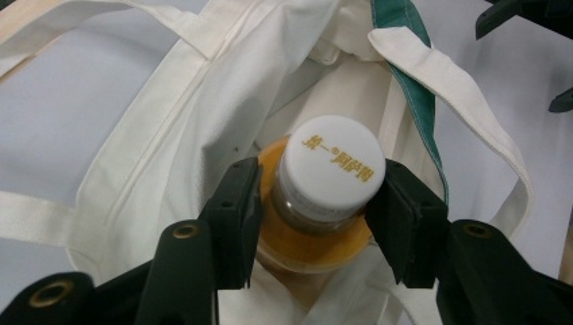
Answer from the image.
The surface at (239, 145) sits 7.6 inches from the camera.
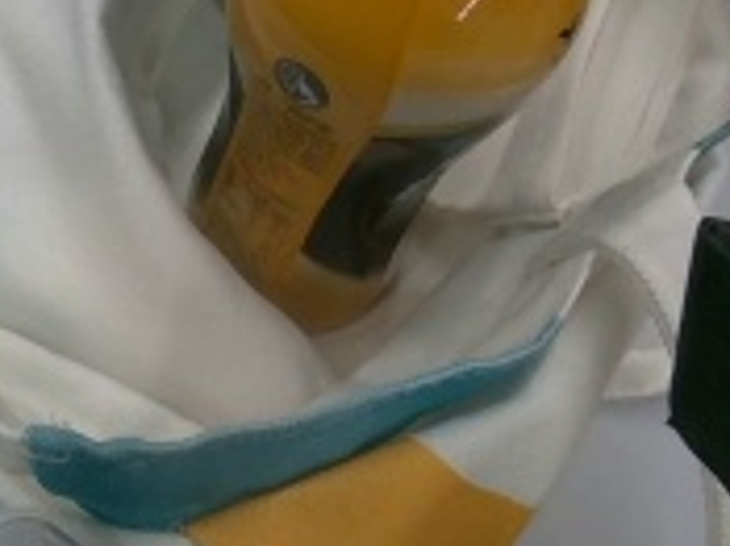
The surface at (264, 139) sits 6.6 inches from the camera.
